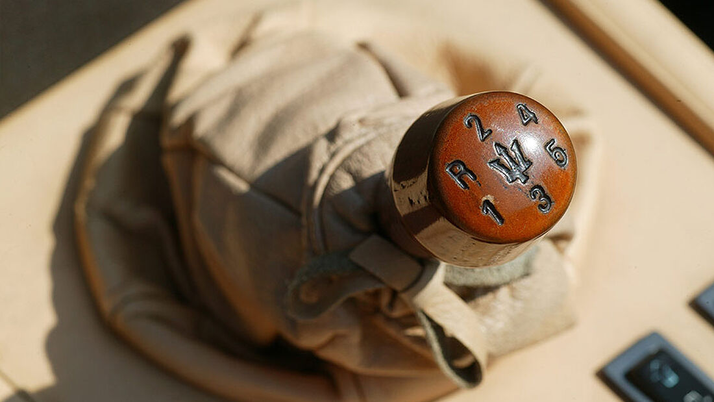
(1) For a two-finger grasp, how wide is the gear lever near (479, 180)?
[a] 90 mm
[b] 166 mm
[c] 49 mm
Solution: [c] 49 mm
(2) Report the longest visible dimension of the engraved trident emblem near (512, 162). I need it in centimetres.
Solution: 1.4 cm
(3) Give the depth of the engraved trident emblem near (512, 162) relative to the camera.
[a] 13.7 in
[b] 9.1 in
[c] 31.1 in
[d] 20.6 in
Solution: [a] 13.7 in
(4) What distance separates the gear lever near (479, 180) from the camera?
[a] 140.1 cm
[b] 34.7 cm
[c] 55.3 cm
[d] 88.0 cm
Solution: [b] 34.7 cm
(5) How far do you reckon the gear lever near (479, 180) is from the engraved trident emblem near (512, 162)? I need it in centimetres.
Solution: 1.1 cm
